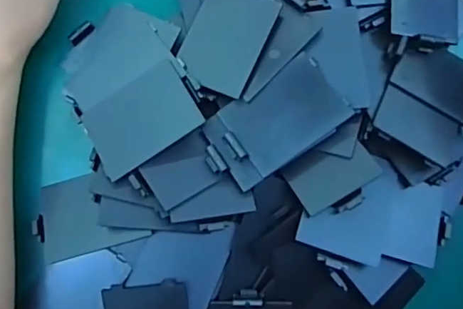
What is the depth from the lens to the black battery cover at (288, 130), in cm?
28.1
